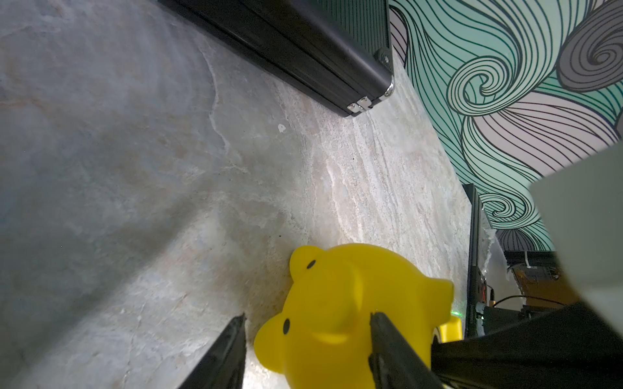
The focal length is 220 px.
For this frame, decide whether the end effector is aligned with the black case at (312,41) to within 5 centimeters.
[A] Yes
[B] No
B

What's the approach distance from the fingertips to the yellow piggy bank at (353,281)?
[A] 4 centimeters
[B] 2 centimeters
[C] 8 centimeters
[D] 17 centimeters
B

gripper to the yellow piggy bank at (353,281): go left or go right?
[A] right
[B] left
A

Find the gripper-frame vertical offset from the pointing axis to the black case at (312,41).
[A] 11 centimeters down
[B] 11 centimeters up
B

